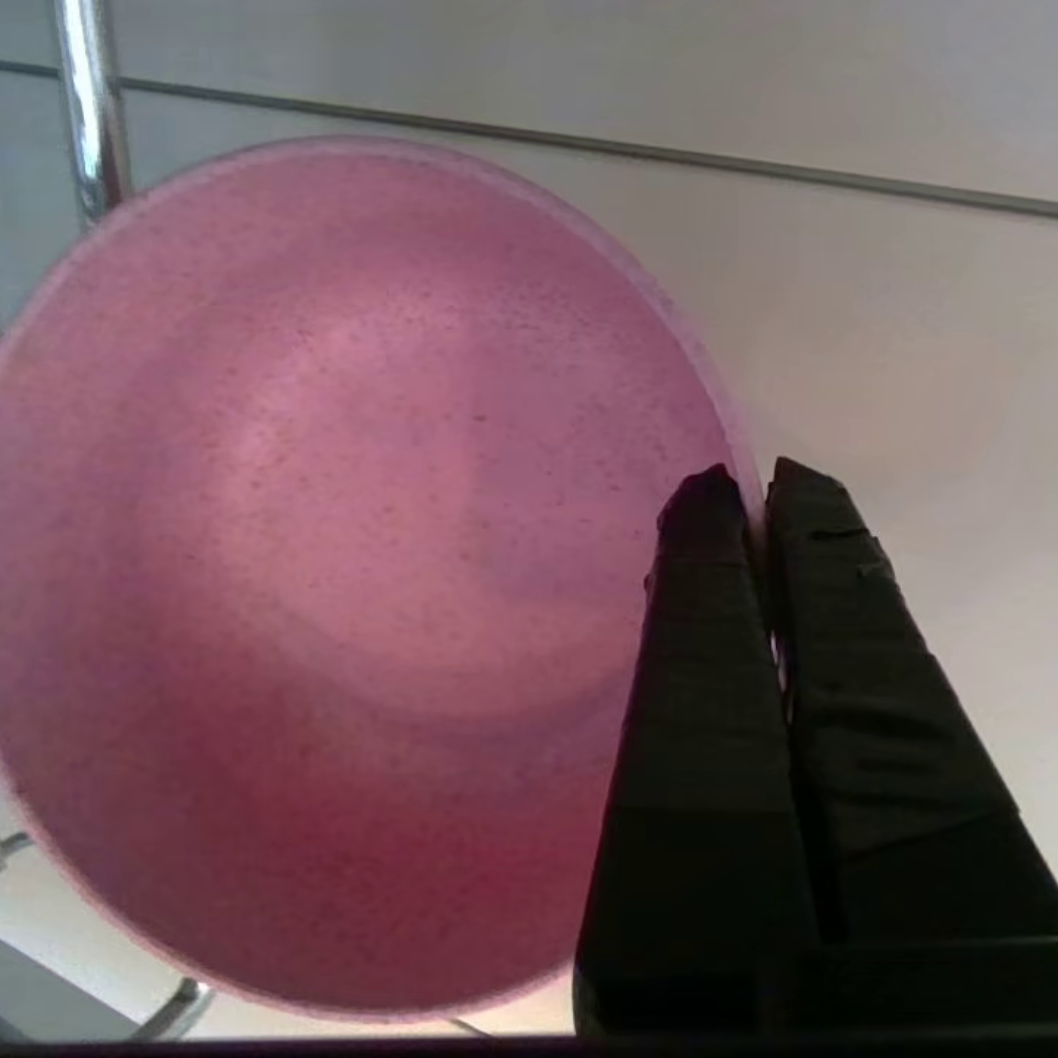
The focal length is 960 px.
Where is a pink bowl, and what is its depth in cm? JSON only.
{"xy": [316, 575], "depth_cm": 18.8}
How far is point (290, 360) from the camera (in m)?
0.173
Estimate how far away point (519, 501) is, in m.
0.183
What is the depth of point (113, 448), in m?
0.167
